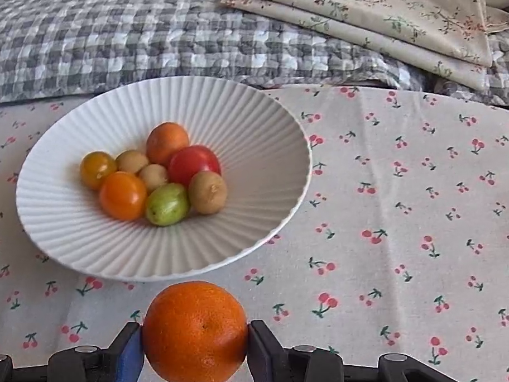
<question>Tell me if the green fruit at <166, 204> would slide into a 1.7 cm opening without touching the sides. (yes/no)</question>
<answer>no</answer>
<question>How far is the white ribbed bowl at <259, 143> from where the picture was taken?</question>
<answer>The depth is 31.2 cm.</answer>
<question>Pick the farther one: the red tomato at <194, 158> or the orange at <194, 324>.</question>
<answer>The red tomato is further.</answer>
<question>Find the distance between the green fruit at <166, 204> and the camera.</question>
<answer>Looks like 27.9 cm.</answer>
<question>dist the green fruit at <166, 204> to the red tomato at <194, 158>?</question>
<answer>About 4.2 cm apart.</answer>
